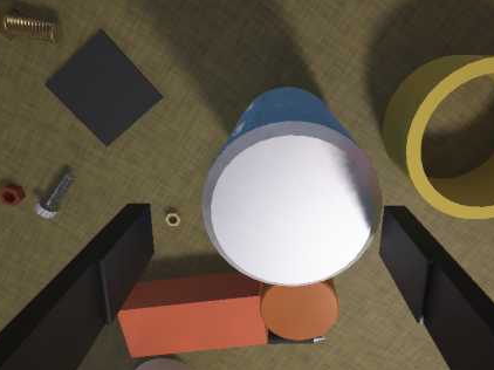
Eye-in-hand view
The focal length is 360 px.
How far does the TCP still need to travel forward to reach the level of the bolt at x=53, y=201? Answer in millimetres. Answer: 121
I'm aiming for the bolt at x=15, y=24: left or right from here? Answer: left
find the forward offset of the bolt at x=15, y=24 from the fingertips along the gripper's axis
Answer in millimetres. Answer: 113
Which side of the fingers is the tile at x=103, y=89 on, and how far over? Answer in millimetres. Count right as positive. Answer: -106
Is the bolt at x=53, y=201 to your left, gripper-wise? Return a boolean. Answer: True
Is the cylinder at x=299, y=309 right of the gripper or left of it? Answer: right
